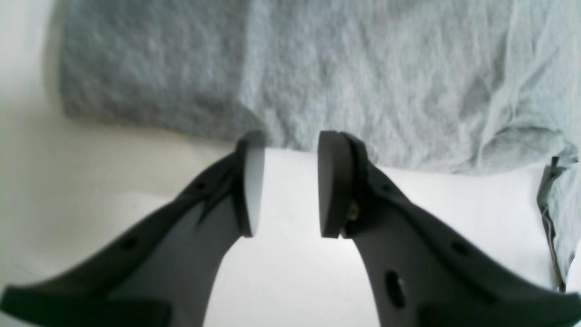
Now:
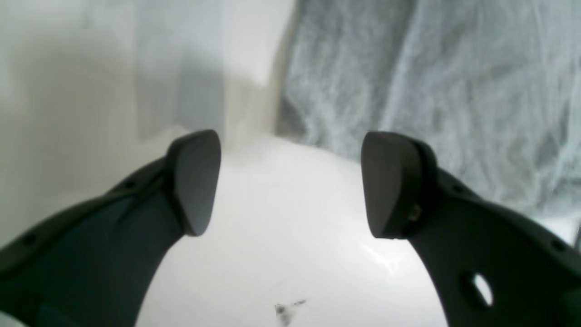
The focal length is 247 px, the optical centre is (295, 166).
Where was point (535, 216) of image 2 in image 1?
[467, 174]
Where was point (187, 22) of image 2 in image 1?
out of view
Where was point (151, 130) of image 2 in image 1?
out of view
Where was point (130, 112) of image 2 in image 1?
out of view
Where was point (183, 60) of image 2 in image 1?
out of view
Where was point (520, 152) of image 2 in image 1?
[440, 102]
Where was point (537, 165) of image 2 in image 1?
[462, 116]
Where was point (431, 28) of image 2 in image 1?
out of view
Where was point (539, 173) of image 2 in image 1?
[465, 125]
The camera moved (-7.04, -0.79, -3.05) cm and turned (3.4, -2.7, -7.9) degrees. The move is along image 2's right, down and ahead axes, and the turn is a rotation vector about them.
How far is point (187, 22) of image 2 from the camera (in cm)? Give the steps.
In image 1: out of view, so can't triangulate
Estimated depth: about 12.2 cm
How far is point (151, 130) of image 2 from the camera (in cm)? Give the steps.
In image 1: out of view, so can't triangulate
Estimated depth: about 11.8 cm
